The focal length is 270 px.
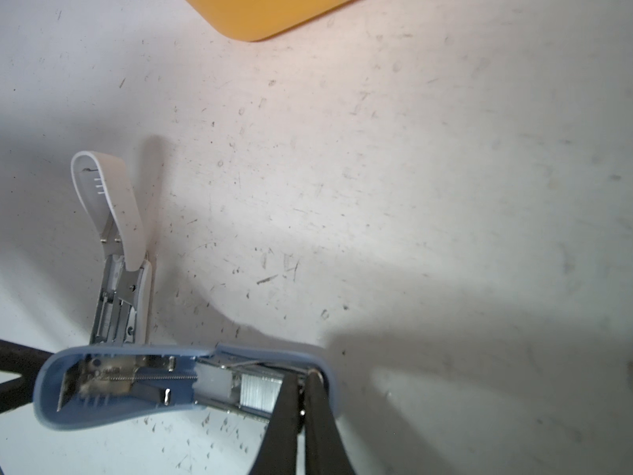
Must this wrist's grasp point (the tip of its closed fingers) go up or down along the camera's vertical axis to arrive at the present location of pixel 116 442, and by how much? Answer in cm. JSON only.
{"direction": "down", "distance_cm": 6.1}

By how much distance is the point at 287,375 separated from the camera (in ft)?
0.30

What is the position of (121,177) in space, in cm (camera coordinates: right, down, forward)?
(-10.1, -2.9, 13.1)

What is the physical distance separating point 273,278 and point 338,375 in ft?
0.15

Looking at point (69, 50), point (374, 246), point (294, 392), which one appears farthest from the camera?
point (69, 50)

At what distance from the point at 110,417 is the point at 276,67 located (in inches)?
6.39

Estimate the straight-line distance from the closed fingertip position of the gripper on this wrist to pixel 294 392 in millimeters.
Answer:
13

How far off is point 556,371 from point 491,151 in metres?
0.07

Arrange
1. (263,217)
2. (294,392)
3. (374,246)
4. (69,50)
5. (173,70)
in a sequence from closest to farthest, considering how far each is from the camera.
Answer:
(294,392) < (374,246) < (263,217) < (173,70) < (69,50)

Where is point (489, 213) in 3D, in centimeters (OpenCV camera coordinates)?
(5.9, -0.8, 9.5)

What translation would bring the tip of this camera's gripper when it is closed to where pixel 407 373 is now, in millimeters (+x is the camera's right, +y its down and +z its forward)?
(39, -3, 4)

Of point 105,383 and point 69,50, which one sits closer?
point 105,383

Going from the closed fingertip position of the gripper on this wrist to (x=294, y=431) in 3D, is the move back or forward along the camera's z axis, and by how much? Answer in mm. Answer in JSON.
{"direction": "back", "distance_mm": 26}

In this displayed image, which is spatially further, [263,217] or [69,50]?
[69,50]

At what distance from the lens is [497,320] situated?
3.57 inches

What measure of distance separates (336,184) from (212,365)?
8.7cm

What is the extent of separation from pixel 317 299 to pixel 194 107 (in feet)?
0.42

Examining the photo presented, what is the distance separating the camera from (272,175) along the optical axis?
0.421 feet

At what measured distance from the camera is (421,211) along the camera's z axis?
0.335 ft

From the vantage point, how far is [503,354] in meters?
0.09

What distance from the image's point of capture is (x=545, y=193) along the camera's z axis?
0.09m

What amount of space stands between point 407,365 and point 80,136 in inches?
10.67

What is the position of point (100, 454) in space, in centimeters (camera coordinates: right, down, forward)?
(-12.8, 12.0, 15.2)

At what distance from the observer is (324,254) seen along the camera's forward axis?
0.11m

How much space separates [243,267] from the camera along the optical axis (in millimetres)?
129

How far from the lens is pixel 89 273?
177 mm
